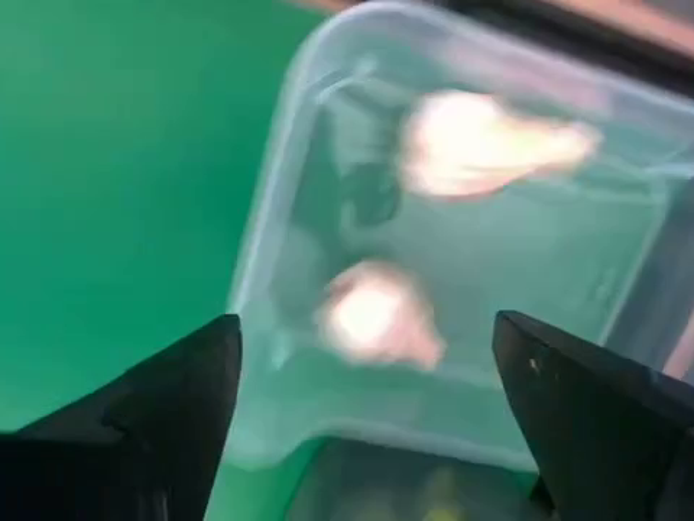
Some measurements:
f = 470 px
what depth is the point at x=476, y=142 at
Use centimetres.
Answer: The camera is separated from the point at x=476, y=142 by 21.3 cm.
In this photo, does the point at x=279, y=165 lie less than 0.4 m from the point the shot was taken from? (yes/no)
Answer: Yes.
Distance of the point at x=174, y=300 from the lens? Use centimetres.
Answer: In camera coordinates, the point at x=174, y=300 has a depth of 21.4 cm.
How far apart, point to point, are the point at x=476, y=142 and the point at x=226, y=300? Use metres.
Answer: A straight line from the point at x=476, y=142 to the point at x=226, y=300 would be 0.136 m long.
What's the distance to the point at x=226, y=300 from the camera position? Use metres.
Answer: The point at x=226, y=300 has a depth from the camera of 0.217 m.
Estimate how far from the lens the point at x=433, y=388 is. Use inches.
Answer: The z-distance from the camera to the point at x=433, y=388 is 9.6 in.
